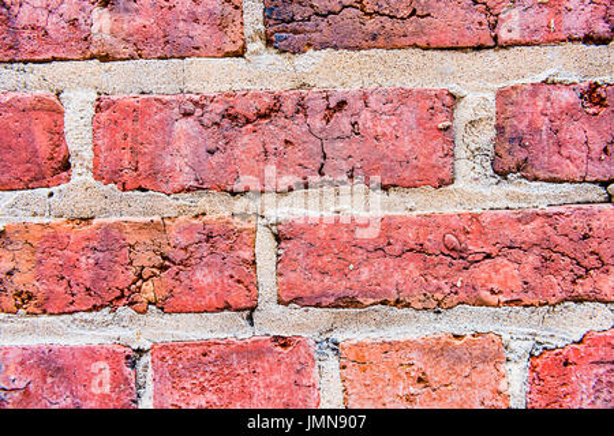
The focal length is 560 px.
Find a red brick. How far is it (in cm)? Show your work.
Pixel: (272, 138)
Opposite edges: (94, 143), (452, 135)
Span in the image = √((452 - 94)² + (143 - 135)²) = 358 px
Physical span ≈ 21.5 cm
Depth = focal length · physical span / span in the image = 560 · 21.5 / 358 = 33.6 cm
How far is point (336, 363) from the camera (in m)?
0.35
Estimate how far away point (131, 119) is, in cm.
33.7
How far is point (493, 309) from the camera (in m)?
0.34
